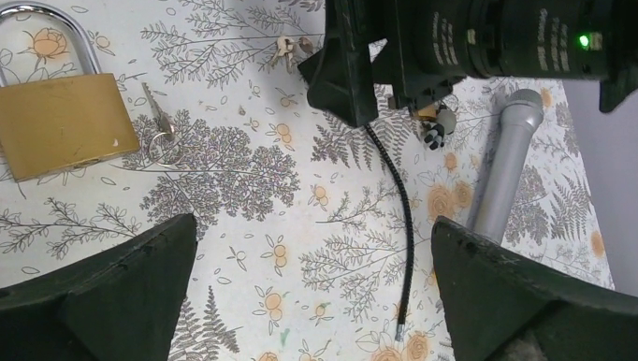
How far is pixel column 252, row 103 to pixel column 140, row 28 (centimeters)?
9.2 cm
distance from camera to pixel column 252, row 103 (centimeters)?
31.2 cm
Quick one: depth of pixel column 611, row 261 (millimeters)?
648 mm
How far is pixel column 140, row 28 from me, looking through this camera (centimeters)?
27.2 cm
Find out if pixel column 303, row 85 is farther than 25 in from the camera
No
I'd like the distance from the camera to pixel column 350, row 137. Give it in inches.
14.4 in
